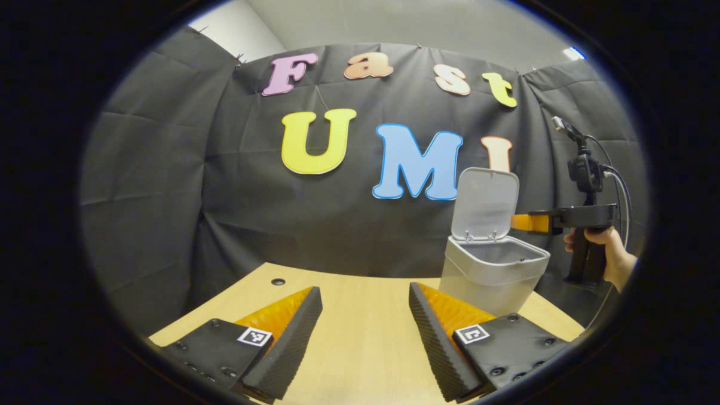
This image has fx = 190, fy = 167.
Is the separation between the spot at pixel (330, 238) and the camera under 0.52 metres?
no
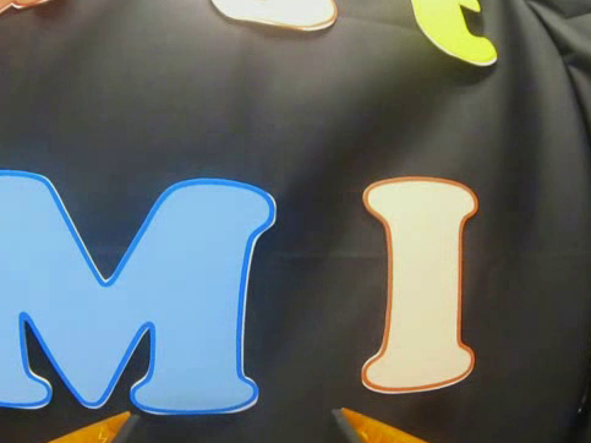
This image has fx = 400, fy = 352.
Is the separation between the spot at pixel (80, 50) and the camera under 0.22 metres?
no
